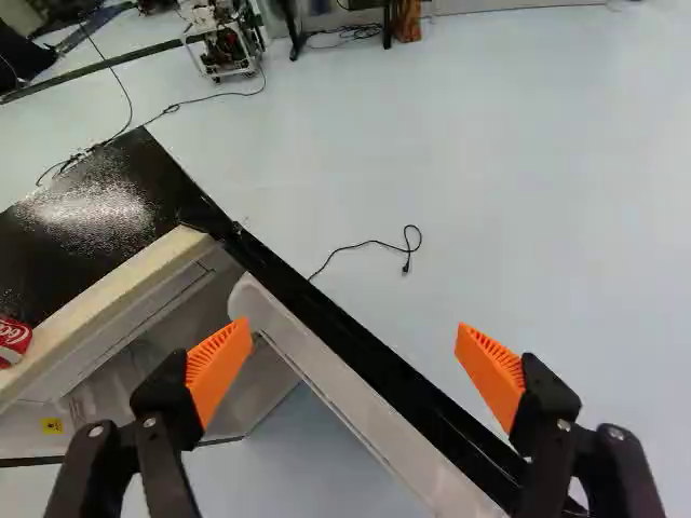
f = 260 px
proximity winner the point at (x=518, y=205) vs the point at (x=215, y=124): The point at (x=518, y=205).
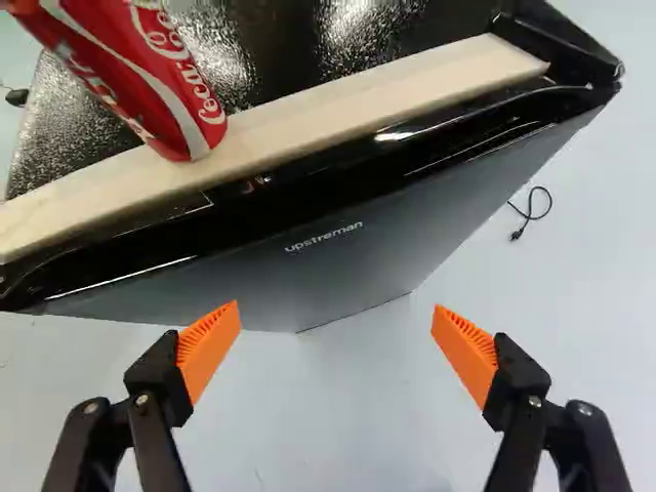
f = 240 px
proximity winner the point at (x=544, y=43) vs the point at (x=385, y=358): The point at (x=544, y=43).
